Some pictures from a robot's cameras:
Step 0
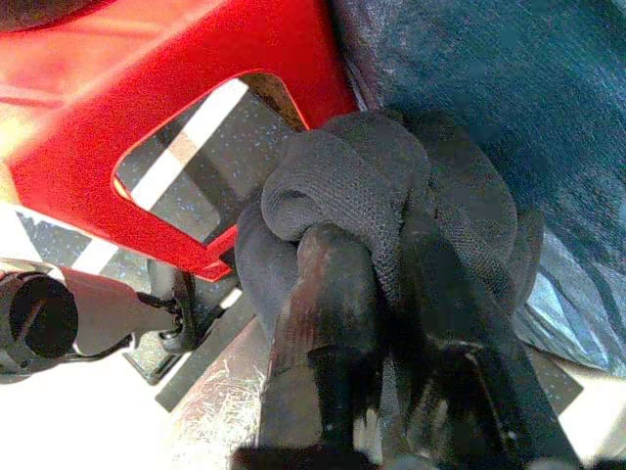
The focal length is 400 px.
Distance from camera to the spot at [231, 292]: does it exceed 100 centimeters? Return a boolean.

False

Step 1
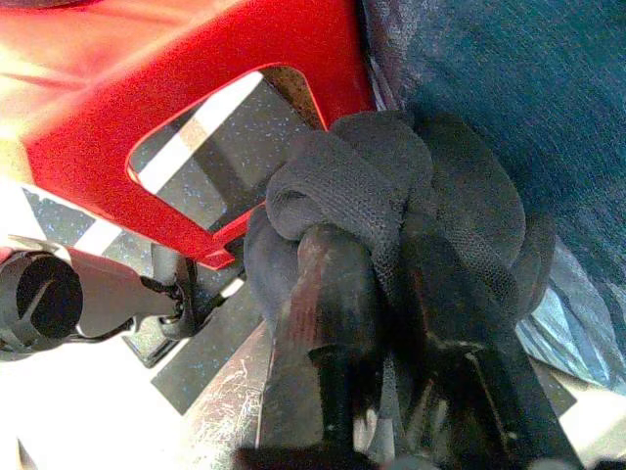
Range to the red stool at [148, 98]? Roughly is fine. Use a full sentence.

The camera is separated from the red stool at [148, 98] by 26 centimeters.

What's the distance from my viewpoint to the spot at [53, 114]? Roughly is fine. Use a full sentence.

The spot at [53, 114] is at a depth of 24 centimeters.

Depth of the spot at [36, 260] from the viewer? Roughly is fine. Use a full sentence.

The distance between the lens and the spot at [36, 260] is 33 centimeters.

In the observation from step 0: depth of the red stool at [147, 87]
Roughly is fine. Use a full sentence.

The red stool at [147, 87] has a depth from the camera of 26 centimeters.

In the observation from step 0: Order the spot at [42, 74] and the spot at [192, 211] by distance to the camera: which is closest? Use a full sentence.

Weighing the spot at [42, 74] against the spot at [192, 211] for camera distance, the nearer is the spot at [42, 74].

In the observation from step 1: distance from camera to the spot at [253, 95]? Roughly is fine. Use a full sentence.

The picture puts the spot at [253, 95] at a depth of 69 centimeters.

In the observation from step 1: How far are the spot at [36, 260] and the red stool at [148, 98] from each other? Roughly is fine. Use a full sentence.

The distance separating the spot at [36, 260] and the red stool at [148, 98] is roughly 18 centimeters.

